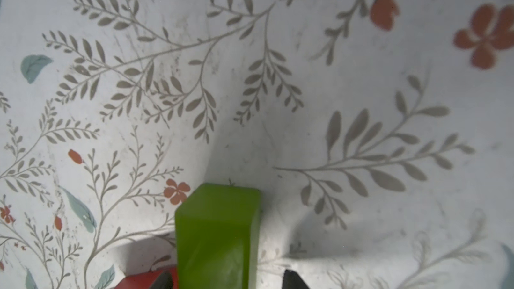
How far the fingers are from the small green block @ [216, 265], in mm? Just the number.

22

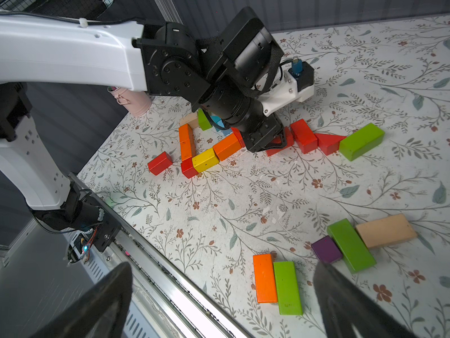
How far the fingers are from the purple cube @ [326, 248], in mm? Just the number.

234

